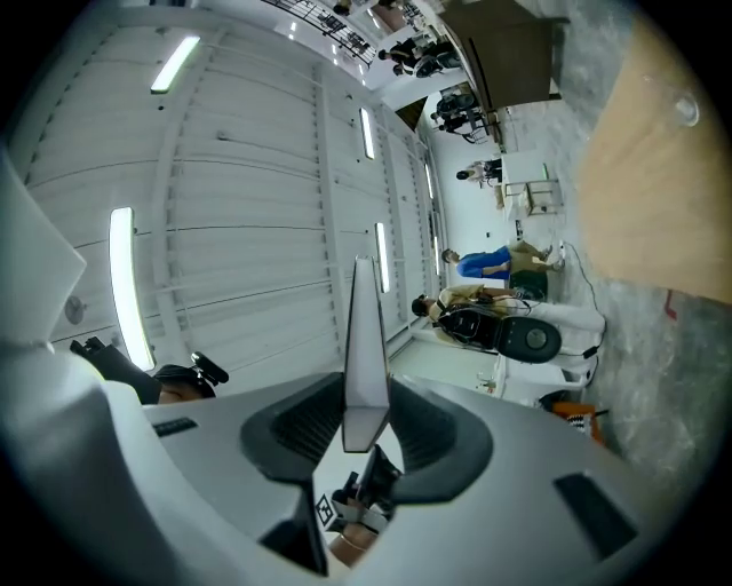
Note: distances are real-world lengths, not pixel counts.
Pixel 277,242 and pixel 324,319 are 1.17 metres apart.
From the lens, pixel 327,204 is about 2.20 metres away.
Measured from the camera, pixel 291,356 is 1.90 metres away.
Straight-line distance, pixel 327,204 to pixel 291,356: 2.03 metres.
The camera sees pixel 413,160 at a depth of 4.42 metres.
